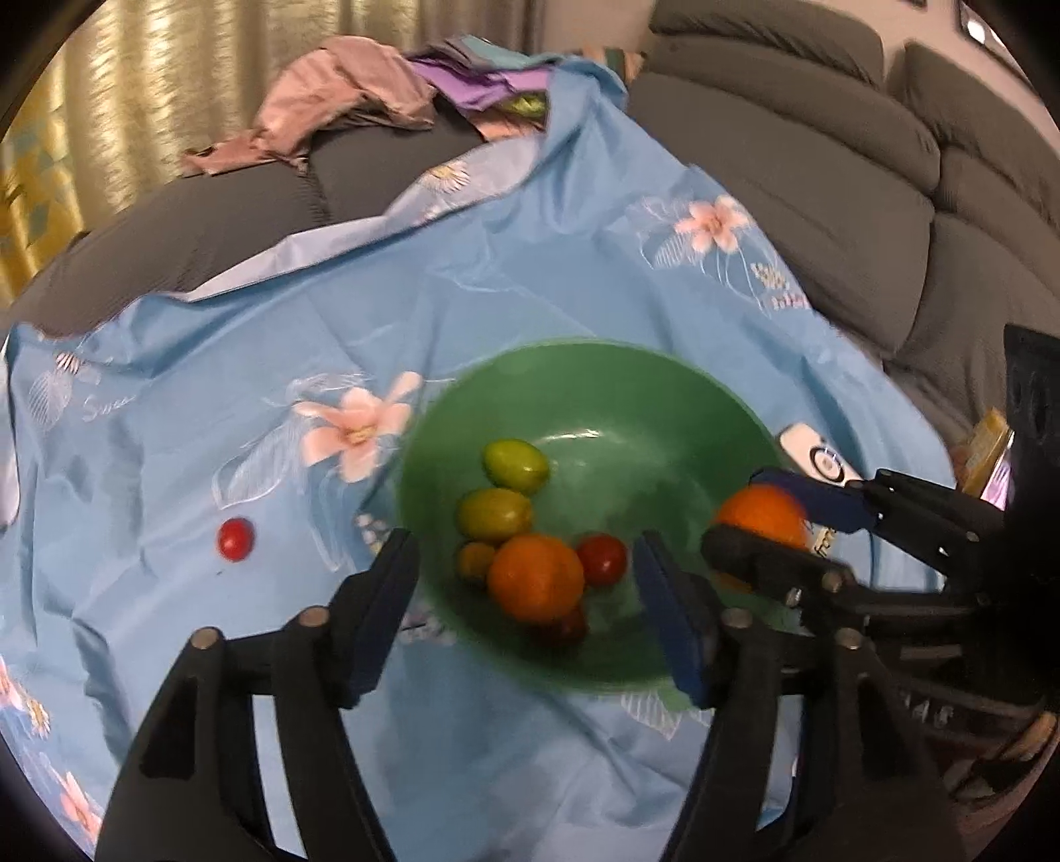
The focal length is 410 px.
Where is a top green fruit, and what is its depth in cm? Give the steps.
Position in the image: (517, 465)
Edge pixels: (483, 454), (548, 475)
Apparent span = sqrt((548 - 483)^2 + (475 - 454)^2) = 68 px
Physical span: about 4.3 cm
Distance from the camera = focal length * physical span / apparent span = 410 * 4.3 / 68 = 25.9 cm
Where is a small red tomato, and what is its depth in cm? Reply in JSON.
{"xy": [601, 555], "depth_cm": 20.7}
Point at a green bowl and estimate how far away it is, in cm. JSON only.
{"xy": [646, 444], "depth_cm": 27.3}
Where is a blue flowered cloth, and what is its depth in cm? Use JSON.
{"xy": [266, 402], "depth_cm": 30.6}
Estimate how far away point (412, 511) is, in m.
0.191
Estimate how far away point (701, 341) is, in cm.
39.7
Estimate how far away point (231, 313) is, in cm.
37.9
